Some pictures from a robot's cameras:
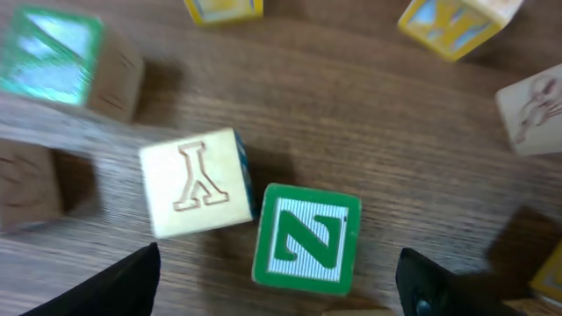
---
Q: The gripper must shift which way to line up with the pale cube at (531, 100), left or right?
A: right
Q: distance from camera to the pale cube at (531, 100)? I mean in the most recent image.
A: 10.6 centimeters
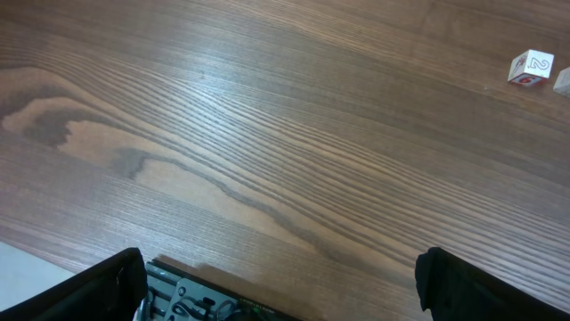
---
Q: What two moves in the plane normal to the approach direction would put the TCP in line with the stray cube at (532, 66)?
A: 29.6 centimeters to the right and 2.3 centimeters up
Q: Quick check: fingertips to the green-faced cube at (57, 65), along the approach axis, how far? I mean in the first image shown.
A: 2.3 centimeters
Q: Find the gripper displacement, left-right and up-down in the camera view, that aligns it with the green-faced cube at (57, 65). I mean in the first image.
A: 7.1 centimeters to the left and 6.0 centimeters up
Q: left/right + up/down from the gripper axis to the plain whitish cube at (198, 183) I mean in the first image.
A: 2.5 centimeters to the left and 2.7 centimeters up
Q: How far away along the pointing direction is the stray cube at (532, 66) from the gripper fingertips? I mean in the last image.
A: 28.8 centimeters
